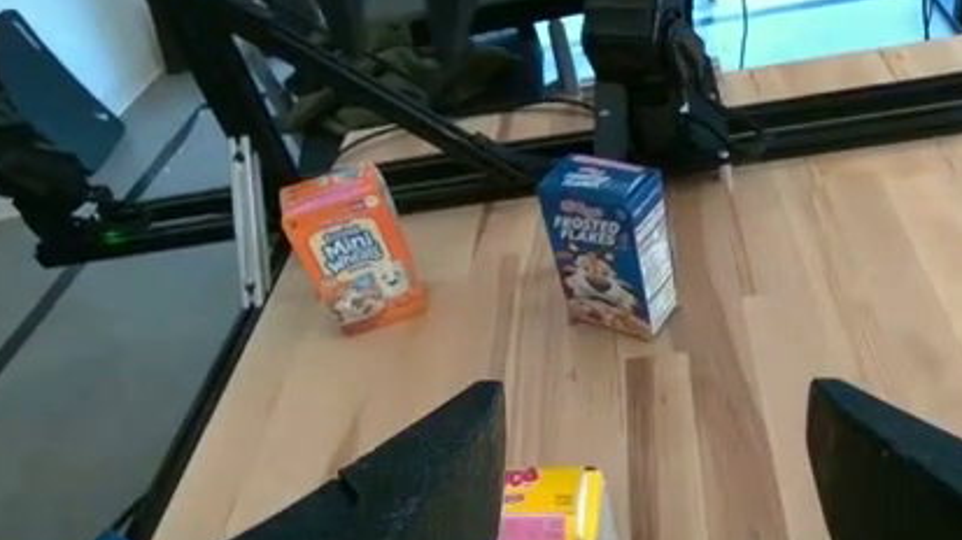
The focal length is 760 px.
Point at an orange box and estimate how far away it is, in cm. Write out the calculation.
Pixel: (338, 219)
Edges: (307, 268), (402, 230)
Apparent size = sqrt((402 - 307)**2 + (268 - 230)**2) = 102 px
True size ~ 7.5 cm
Depth = focal length * true size / apparent size = 760 * 7.5 / 102 = 55.9 cm
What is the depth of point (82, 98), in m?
3.181
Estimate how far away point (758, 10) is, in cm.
293.9
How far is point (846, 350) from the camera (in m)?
0.508
